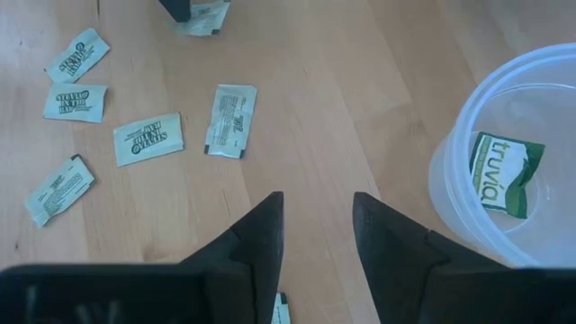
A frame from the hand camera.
[request] Check whether the green Truvia sachet at pixel (505, 161) sits less than 10 inches away from the jaw tips. Return a boolean.
[reply] True
[request] is the white sachet at pixel (147, 139) on the gripper's right side
Return a boolean.
[reply] False
[request] What depth does the camera see the white sachet at pixel (147, 139) at (inches)? Just the number.
[reply] 9.8
